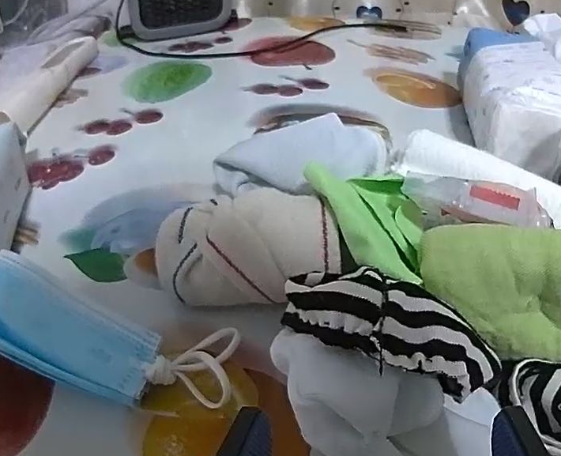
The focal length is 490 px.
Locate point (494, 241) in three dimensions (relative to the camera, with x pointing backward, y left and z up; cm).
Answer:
(-16.1, -7.6, -0.4)

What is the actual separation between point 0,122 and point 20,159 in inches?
2.86

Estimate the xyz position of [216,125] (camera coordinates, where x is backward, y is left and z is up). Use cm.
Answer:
(-35.0, 4.8, 7.5)

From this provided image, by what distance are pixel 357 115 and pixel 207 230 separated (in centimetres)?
20.1

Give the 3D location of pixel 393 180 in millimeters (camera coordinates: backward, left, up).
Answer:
(-202, -47, 21)

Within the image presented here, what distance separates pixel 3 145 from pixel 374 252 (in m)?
0.23

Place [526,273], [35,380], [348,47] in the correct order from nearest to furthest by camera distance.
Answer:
[526,273], [35,380], [348,47]

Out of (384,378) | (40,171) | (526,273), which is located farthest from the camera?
(40,171)

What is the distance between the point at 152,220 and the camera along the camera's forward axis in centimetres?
27.0

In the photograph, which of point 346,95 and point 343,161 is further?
point 346,95

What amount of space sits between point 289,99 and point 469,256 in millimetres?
250

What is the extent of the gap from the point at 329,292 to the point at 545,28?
0.32 metres

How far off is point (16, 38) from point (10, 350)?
25.16 inches

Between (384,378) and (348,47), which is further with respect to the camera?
(348,47)

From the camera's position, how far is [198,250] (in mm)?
192

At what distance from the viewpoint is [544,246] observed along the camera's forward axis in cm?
15.3

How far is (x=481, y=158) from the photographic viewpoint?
9.72 inches

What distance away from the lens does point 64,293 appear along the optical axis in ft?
0.59

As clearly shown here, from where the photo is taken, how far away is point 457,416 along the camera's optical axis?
0.14m

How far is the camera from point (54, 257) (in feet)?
0.83

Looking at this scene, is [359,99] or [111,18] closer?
[359,99]

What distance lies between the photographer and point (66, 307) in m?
0.18

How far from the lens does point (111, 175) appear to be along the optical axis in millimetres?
309
